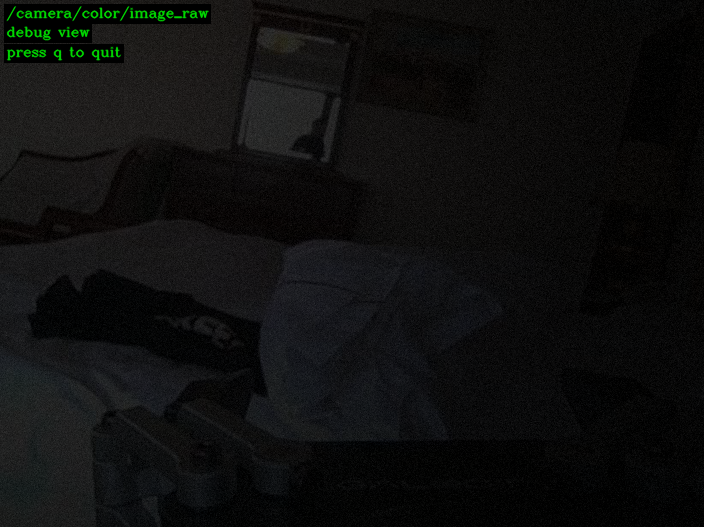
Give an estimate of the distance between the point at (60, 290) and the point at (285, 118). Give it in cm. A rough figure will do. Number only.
331
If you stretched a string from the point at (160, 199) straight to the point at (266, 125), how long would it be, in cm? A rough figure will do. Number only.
79
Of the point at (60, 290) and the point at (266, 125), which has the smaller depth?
point at (60, 290)
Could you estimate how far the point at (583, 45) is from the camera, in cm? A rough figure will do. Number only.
406
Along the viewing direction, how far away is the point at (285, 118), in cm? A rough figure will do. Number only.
423
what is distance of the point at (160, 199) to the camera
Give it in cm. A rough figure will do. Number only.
412
